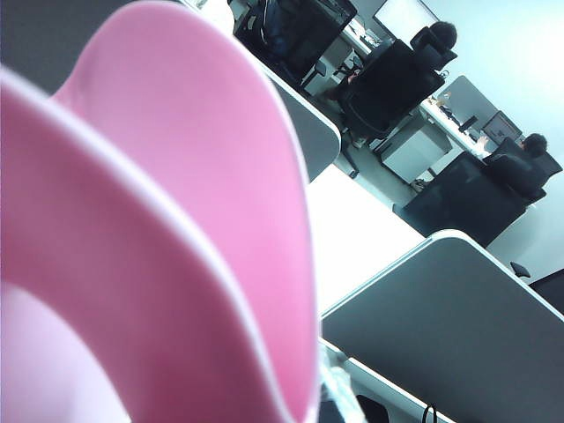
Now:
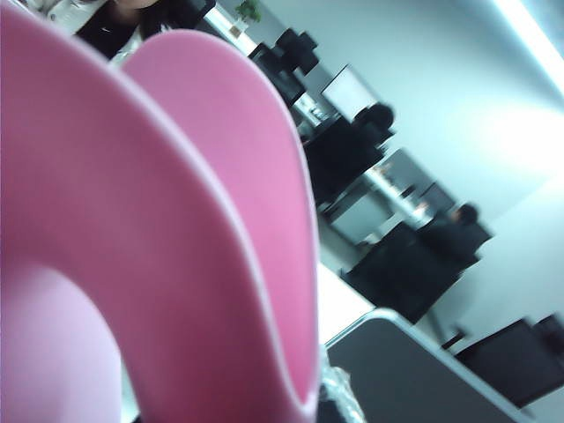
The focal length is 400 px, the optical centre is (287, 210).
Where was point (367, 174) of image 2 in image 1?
[423, 105]
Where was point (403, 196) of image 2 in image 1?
[462, 128]
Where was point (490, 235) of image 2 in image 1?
[560, 168]
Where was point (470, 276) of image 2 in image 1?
[533, 213]
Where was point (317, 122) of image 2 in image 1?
[368, 50]
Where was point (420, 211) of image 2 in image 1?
[481, 144]
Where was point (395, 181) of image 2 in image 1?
[453, 113]
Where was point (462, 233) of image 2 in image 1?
[530, 164]
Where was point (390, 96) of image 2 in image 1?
[451, 16]
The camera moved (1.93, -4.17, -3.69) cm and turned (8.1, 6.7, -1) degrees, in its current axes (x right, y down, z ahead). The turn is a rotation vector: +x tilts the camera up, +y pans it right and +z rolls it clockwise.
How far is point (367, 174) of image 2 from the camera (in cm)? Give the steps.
Same point in image 1: (423, 105)
Lens distortion: small
Without the rotation = (423, 105) rotated by (-8.1, -6.7, 1) degrees = (371, 168)
Disparity in y = 168 - 174 = -6 px, too small to triangulate
Depth: about 389.3 cm
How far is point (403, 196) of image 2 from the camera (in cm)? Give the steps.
Same point in image 1: (462, 128)
Lens distortion: small
Without the rotation = (462, 128) rotated by (-8.1, -6.7, 1) degrees = (407, 190)
Disparity in y = 190 - 196 = -6 px, too small to triangulate
Depth: about 427.4 cm
